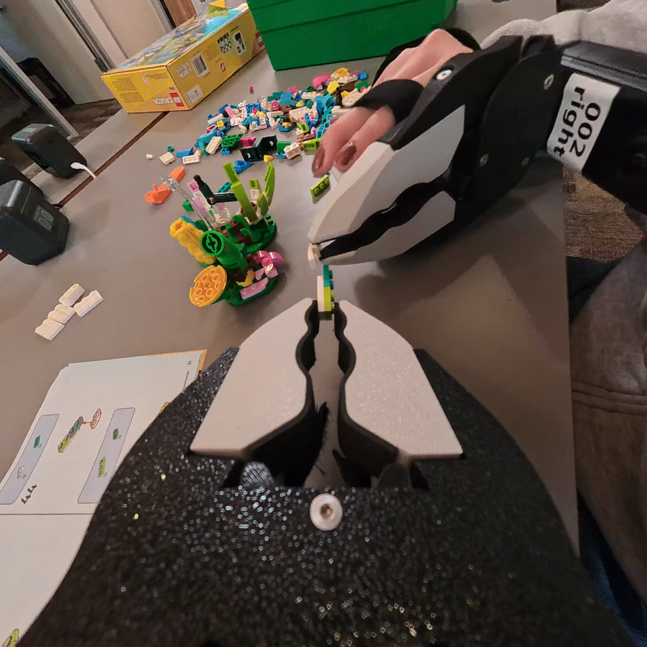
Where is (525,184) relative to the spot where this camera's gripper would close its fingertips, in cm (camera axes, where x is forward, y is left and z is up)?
(6.8, -15.7, 9.9)

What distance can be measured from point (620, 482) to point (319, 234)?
0.22 meters

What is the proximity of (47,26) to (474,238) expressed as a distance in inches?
210.03

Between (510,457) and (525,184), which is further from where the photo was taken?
(525,184)

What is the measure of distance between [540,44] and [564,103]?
34mm

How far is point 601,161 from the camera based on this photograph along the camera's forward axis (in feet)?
0.44

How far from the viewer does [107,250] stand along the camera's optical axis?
30.0 cm

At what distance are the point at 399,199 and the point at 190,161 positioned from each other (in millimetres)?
330

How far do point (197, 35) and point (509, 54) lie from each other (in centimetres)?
61.0

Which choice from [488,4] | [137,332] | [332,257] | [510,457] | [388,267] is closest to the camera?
[510,457]

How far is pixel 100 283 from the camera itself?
270mm

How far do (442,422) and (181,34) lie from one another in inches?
30.94

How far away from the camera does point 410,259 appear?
0.20 metres

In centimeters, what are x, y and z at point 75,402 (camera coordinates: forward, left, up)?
(19.9, 18.2, -5.8)

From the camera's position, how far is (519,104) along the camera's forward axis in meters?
0.14

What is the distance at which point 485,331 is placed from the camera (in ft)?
0.52

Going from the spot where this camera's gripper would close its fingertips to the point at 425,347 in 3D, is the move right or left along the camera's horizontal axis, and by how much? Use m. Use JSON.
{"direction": "right", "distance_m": 0.060}

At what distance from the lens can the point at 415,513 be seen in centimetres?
4.9

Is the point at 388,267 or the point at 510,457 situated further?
the point at 388,267

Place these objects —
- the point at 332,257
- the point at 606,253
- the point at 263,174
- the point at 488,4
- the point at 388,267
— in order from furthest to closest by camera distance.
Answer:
the point at 606,253, the point at 488,4, the point at 263,174, the point at 388,267, the point at 332,257

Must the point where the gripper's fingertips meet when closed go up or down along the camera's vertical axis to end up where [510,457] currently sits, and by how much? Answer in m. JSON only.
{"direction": "down", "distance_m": 0.040}

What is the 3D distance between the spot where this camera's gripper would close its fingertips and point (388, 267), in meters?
0.08

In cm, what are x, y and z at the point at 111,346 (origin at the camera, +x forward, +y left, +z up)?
(22.2, 17.4, -1.9)

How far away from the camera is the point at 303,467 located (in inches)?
5.67

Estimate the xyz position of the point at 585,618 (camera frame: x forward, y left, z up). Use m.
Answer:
(0.041, -0.040, -0.045)

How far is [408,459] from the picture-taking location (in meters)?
0.06

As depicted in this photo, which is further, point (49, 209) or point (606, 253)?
point (606, 253)
